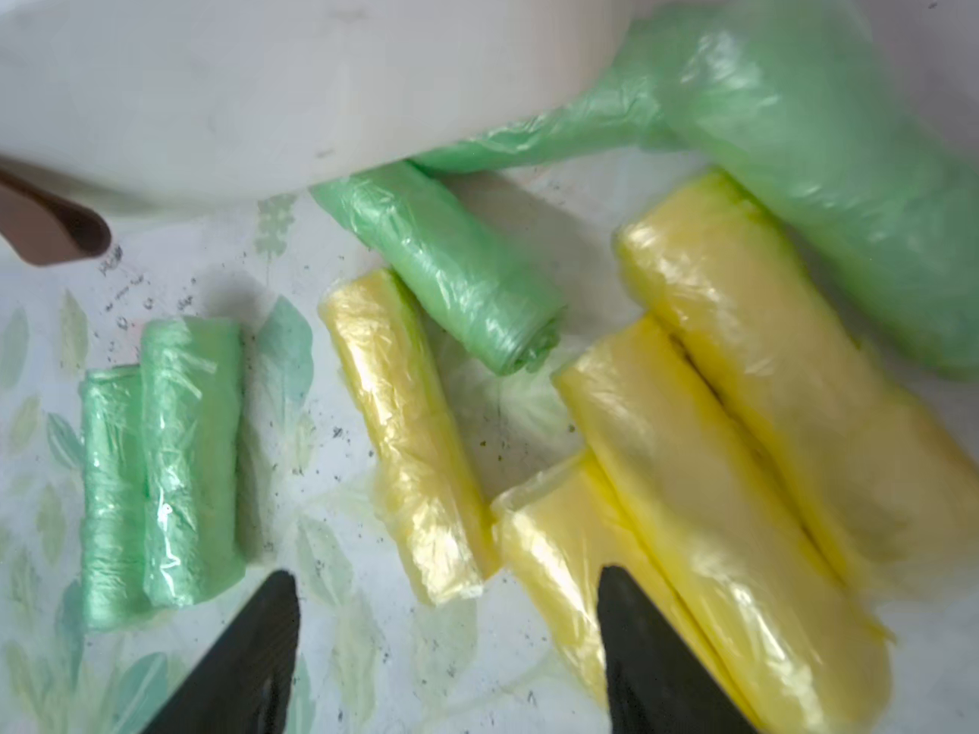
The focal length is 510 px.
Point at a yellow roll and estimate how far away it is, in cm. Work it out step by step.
Position in the image: (430, 498)
Edges: (375, 451), (454, 423)
Size in pixels = √((454 − 375)² + (451 − 423)²) = 84 px
True size ≈ 2.8 cm
Depth = focal length × true size / size in pixels = 510 × 2.8 / 84 = 17.0 cm
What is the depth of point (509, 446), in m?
0.189
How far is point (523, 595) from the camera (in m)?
0.182
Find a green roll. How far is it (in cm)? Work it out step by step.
Position in the image: (491, 299)
Edges: (412, 291), (479, 219)
Size in pixels = √((479 − 412)² + (291 − 219)²) = 98 px
True size ≈ 3.2 cm
Depth = focal length × true size / size in pixels = 510 × 3.2 / 98 = 16.7 cm
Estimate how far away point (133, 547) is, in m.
0.219
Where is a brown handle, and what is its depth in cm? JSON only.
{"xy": [51, 230], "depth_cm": 11.4}
